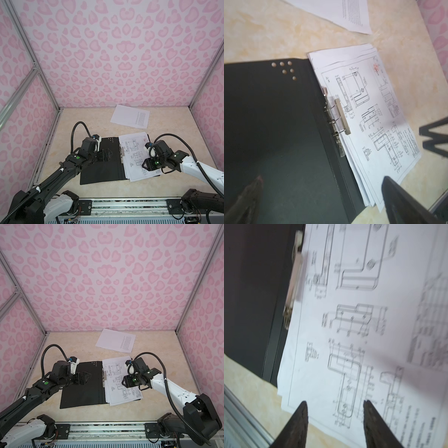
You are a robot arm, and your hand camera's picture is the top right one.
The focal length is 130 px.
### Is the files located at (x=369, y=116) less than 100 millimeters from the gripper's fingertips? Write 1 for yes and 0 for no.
0

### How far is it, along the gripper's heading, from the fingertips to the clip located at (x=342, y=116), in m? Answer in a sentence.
Only counting the approach direction, the clip located at (x=342, y=116) is forward of the fingertip plane by 0.149 meters.

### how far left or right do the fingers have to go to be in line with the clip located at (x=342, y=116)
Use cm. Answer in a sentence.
For the fingers to line up with the clip located at (x=342, y=116), the hand should shift 4.2 centimeters to the right.

